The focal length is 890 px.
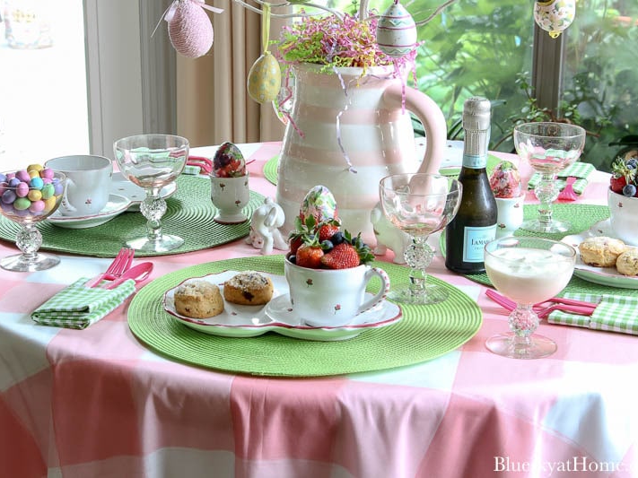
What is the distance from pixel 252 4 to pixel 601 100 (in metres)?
1.50

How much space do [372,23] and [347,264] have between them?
1.79ft

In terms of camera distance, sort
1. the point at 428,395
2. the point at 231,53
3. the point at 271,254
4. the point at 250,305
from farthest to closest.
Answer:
the point at 231,53 → the point at 271,254 → the point at 250,305 → the point at 428,395

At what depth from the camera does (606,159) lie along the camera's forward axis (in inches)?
146

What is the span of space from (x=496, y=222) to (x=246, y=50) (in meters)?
2.30

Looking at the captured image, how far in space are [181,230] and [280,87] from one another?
34cm

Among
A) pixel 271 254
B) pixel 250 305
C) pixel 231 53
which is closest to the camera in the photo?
pixel 250 305

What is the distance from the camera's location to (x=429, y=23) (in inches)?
151

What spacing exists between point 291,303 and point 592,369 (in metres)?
0.43

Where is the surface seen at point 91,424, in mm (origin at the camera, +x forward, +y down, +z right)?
(1176, 245, -299)

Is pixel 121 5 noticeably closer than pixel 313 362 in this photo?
No

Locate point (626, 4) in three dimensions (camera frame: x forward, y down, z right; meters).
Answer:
(3.44, -0.90, 1.18)

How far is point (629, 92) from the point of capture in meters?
3.56

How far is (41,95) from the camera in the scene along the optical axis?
4.08 m

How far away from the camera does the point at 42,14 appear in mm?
3921

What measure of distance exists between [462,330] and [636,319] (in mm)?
247

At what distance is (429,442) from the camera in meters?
1.10

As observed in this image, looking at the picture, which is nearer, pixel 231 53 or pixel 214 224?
pixel 214 224

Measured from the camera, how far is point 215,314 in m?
1.30

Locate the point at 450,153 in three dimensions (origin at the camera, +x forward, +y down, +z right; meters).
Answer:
(2.25, -0.21, 0.33)

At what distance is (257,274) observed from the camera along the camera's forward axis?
4.45 ft

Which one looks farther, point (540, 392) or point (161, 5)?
point (161, 5)

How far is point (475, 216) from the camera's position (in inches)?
57.6
